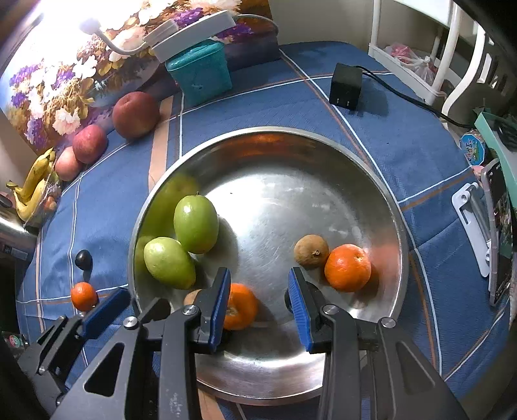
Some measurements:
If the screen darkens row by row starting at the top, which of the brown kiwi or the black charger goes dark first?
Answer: the black charger
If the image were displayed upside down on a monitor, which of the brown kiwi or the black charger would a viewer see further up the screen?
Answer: the brown kiwi
